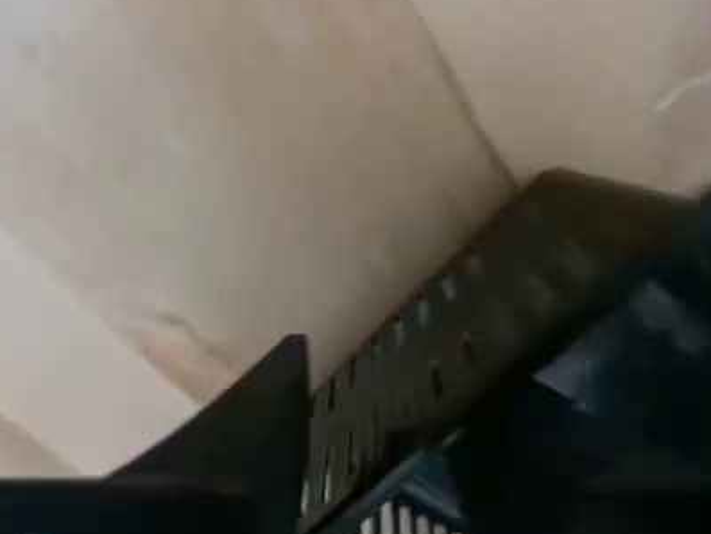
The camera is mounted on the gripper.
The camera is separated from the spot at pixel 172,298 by 12.8 centimeters.
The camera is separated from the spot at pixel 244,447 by 6.4 centimeters.
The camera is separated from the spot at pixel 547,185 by 11.5 centimeters.
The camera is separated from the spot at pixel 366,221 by 12.2 centimeters.
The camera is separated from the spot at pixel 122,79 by 10.4 centimeters.
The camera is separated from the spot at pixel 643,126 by 11.7 centimeters.
